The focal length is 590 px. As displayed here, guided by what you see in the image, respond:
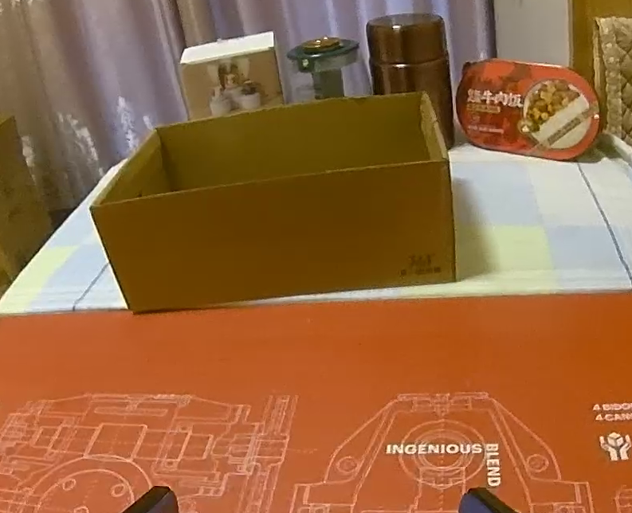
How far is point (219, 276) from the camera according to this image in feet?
1.89

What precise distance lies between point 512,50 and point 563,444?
1.17m

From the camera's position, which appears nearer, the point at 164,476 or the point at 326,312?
the point at 164,476

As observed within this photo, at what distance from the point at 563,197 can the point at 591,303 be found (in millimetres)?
213

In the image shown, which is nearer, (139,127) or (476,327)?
(476,327)

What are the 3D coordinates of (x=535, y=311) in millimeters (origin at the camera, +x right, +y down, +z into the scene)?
(197, 45, 511)

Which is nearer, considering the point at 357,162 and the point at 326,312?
the point at 326,312

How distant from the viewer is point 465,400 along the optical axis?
430mm

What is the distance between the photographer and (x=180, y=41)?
1681 millimetres

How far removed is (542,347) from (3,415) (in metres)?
0.49

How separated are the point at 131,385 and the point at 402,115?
1.397ft

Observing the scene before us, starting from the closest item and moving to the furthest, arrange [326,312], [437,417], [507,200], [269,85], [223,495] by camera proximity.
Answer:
[223,495] < [437,417] < [326,312] < [507,200] < [269,85]

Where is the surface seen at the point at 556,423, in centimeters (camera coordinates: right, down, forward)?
(17.5, 11.6, 39.5)

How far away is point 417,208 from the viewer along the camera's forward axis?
0.52 meters

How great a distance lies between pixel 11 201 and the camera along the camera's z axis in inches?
53.72

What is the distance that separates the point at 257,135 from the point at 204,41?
3.484 ft

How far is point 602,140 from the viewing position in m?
0.78

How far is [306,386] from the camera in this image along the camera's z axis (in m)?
0.47

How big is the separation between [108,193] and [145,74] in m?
1.35

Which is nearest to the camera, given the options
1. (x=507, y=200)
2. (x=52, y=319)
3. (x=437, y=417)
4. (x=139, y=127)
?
(x=437, y=417)

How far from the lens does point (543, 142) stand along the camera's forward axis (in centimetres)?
76.8

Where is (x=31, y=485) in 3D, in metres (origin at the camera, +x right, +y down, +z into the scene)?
(-0.233, 0.177, 0.417)

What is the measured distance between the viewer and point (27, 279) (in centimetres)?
71.9
